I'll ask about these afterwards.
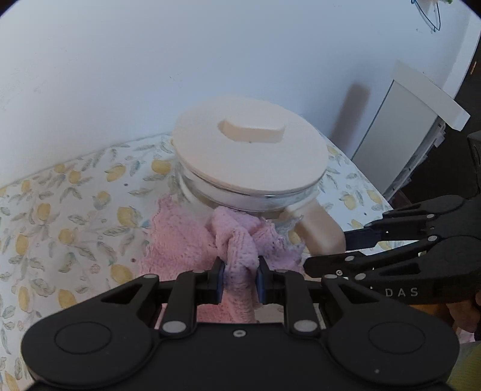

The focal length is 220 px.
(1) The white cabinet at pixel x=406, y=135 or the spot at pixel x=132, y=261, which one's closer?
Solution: the spot at pixel x=132, y=261
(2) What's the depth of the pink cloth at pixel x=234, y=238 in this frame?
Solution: 11.9cm
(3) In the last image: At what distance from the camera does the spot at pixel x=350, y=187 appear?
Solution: 45.1cm
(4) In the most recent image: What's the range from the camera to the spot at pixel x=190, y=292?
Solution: 8.0cm
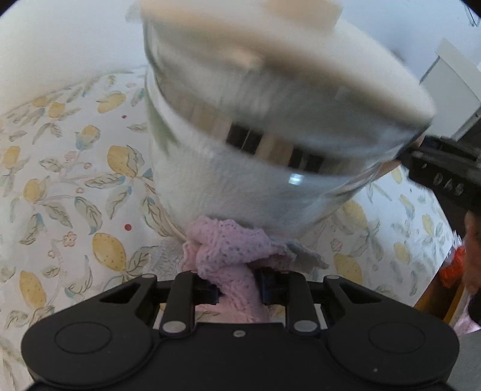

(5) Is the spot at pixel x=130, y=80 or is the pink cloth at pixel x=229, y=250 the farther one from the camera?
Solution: the spot at pixel x=130, y=80
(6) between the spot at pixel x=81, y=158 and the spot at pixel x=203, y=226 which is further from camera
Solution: the spot at pixel x=81, y=158
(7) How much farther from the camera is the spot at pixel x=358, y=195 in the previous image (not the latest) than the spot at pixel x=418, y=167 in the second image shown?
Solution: 33.3cm
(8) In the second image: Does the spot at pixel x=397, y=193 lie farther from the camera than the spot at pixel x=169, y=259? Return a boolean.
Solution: true
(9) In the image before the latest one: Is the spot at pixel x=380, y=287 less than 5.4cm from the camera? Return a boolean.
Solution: false
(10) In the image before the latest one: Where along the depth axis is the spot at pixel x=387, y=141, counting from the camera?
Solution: 54.7cm
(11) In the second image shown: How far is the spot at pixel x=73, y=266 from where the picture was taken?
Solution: 15.2cm
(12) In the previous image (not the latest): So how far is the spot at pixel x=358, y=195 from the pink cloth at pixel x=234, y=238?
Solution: 41.3cm
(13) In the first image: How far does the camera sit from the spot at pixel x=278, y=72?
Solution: 47.3cm
